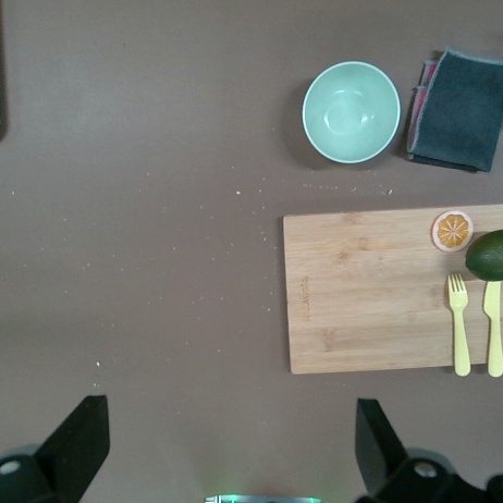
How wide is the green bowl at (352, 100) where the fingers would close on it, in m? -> 0.118
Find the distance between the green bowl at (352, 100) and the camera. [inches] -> 21.4
